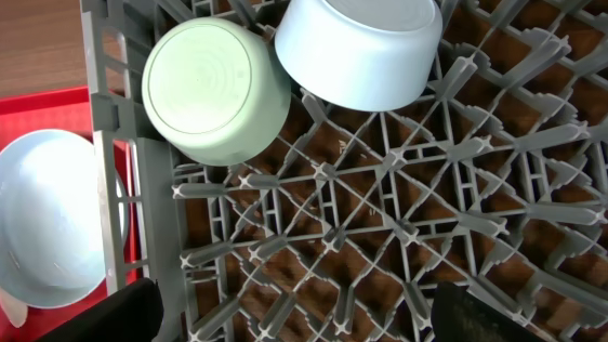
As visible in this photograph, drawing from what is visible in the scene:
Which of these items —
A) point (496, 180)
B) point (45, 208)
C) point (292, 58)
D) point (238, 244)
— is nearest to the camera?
point (292, 58)

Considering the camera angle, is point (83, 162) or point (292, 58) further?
point (83, 162)

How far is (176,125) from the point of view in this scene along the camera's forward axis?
25.0cm

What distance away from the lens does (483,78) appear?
29.9 cm

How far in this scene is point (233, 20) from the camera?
33.6 cm

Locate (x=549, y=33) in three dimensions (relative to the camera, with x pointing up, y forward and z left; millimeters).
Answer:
(104, 266, -184)

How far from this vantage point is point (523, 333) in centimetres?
6.6

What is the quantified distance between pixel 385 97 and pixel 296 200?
0.126m

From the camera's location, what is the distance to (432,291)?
29.7 cm

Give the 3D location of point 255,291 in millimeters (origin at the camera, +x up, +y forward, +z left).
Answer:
(-114, 330, 45)

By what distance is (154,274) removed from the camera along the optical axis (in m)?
0.290

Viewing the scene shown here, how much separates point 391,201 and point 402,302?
0.284ft

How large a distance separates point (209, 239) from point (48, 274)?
0.189m

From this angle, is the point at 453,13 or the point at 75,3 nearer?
the point at 453,13

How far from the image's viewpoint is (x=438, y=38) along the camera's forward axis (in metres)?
0.232

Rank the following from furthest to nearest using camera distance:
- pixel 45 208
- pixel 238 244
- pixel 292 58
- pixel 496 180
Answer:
pixel 45 208
pixel 238 244
pixel 496 180
pixel 292 58

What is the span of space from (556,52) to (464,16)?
0.325 feet

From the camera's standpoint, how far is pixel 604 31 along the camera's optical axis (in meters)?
0.279

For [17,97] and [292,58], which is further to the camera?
[17,97]

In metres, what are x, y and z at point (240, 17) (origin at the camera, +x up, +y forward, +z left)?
(0.139, 0.315, 0.058)

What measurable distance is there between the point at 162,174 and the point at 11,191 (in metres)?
0.200

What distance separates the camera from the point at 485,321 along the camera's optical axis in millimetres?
71

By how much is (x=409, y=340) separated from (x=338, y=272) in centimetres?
8.0
